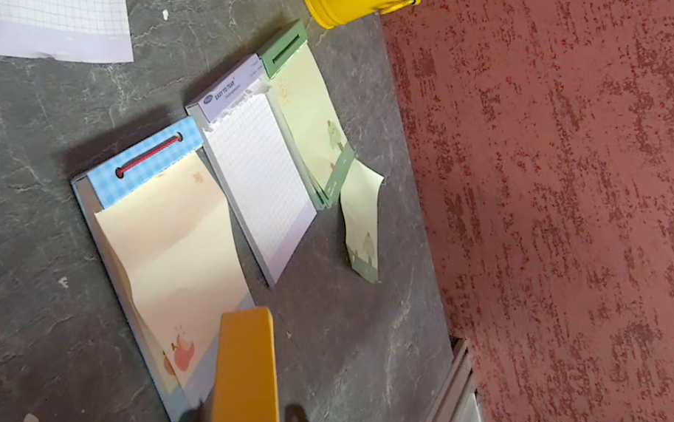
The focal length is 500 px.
**Let me know the depth of the spot at pixel (294, 414). Give it in centimetres. Leave out the unit.**
9.5

**How far is the spot at pixel (62, 372) away from the spot at pixel (294, 414)? Give it in centimetres. Leave out the unit.**
18.5

**Distance between the spot at pixel (575, 101) and the spot at pixel (514, 177) please
Give it in centimetres. Leave out the unit.**
11.8

**Depth of the spot at pixel (95, 274) from the viewer? Give it in centimetres. Leave out the unit.**
24.9

**Give the depth of the spot at pixel (62, 372) relative to the camera. Give it in centimetres. Leave out the unit.**
22.8

